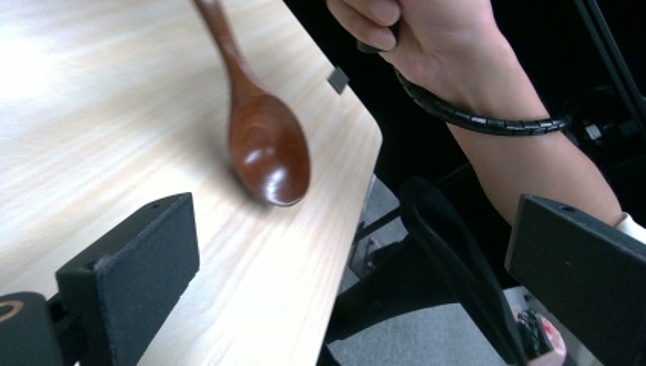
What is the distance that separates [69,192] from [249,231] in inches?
3.21

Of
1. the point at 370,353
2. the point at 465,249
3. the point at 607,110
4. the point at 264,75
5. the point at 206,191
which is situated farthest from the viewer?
the point at 370,353

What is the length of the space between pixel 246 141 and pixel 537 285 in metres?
0.147

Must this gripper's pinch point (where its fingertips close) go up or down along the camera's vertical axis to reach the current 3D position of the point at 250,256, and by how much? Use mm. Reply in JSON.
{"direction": "down", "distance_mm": 31}

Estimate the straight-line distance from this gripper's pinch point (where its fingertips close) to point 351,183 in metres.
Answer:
0.171

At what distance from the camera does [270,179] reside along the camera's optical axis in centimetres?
19.3

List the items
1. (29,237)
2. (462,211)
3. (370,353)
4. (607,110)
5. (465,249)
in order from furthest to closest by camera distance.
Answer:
(370,353) → (607,110) → (462,211) → (465,249) → (29,237)

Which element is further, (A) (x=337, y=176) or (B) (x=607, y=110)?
(B) (x=607, y=110)

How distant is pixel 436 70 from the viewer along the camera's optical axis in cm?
21.1

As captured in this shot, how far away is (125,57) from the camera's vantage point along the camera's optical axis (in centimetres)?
16.9

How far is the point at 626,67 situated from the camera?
2.915ft

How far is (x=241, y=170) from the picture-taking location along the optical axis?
0.178 meters

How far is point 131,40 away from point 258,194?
107 millimetres

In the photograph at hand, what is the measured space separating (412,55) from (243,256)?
0.160 m

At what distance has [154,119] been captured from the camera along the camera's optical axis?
0.541 ft

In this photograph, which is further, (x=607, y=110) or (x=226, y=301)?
(x=607, y=110)

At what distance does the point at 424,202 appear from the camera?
0.331 meters

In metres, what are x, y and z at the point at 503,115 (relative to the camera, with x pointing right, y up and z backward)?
(0.121, 0.046, -0.221)

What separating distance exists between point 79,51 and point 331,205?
0.171m

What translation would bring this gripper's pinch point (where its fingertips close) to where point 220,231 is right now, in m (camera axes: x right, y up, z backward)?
(-0.061, -0.016, -0.051)

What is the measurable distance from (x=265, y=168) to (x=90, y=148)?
0.279 ft

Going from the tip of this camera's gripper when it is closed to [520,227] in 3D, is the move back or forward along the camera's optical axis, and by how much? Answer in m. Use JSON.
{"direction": "back", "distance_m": 0.022}

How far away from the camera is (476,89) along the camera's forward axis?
212mm

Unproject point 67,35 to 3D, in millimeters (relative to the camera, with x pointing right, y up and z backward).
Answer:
(-117, 68, -150)

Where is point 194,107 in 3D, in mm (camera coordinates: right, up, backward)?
(-74, 43, -188)

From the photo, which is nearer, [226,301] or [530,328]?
[226,301]

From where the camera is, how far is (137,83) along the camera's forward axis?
0.168m
